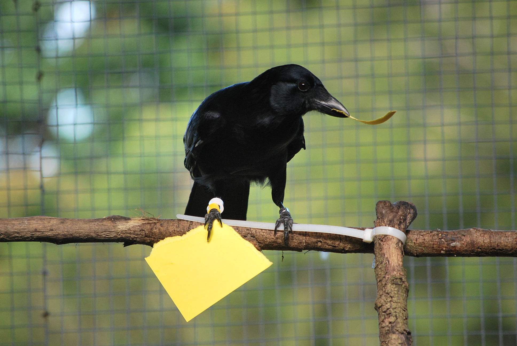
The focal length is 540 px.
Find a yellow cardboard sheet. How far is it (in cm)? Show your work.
Location: (204, 266)
Edges: (156, 276), (262, 254)
Apparent size = √((262 − 156)² + (276 − 254)²) = 108 px
Actual size ≈ 8.8 cm
Depth = focal length × actual size / apparent size = 540 × 8.8 / 108 = 44.0 cm
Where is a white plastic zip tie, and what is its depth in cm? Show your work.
Location: (312, 227)
Edges: (177, 216), (405, 235)
Apparent size = √((405 − 177)² + (235 − 216)²) = 229 px
Actual size ≈ 17.9 cm
Depth = focal length × actual size / apparent size = 540 × 17.9 / 229 = 42.2 cm
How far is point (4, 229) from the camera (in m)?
0.477
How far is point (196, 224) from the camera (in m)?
0.463
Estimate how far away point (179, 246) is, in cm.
44.8
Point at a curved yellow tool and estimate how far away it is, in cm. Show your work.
Location: (371, 121)
Edges: (332, 109), (392, 116)
Apparent size = √((392 − 332)² + (116 − 109)²) = 60 px
Actual size ≈ 4.6 cm
Depth = focal length × actual size / apparent size = 540 × 4.6 / 60 = 41.4 cm
